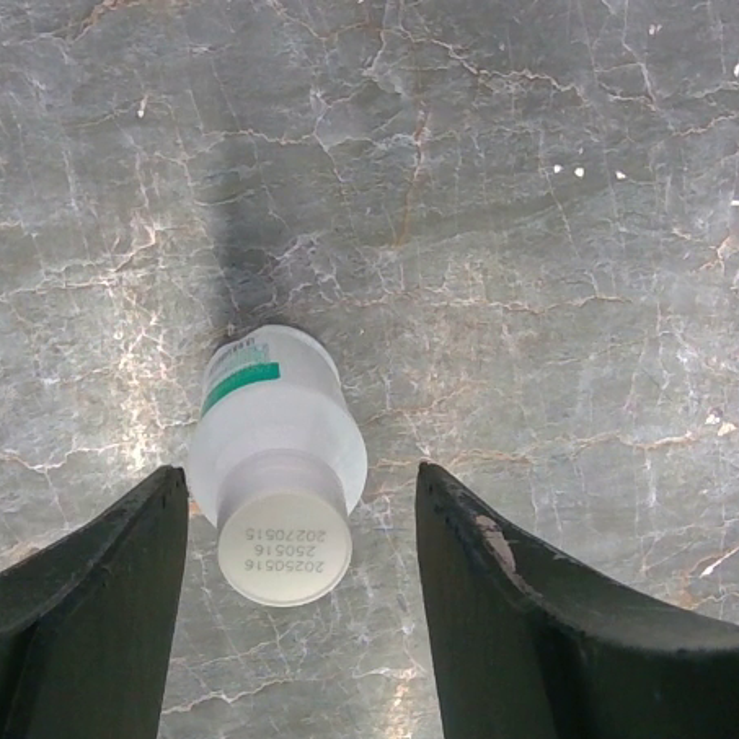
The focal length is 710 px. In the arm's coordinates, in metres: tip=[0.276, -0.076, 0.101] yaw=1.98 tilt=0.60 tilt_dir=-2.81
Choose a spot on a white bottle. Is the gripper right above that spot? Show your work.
White bottle: pixel (274, 457)
Where the gripper would land: (298, 481)
Offset right in the picture: about -0.005 m
Offset up in the picture: about 0.003 m
Picture right, in the arm's axes = (cos(yaw), sin(yaw)) = (cos(1.98), sin(1.98)) = (-0.398, 0.917)
Picture up, in the arm's axes = (-sin(yaw), cos(yaw)) = (-0.917, -0.398)
Move = offset right * picture right + offset up * picture up = -0.005 * (-0.398, 0.917) + 0.003 * (-0.917, -0.398) = (-0.001, -0.006) m
Target = tip + move = (0.276, -0.076) + (-0.001, -0.006) = (0.275, -0.082) m
Length of the move = sqrt((-0.001)^2 + (-0.006)^2) = 0.006 m
Lined up (within 0.02 m)? 0.006 < 0.02, so yes
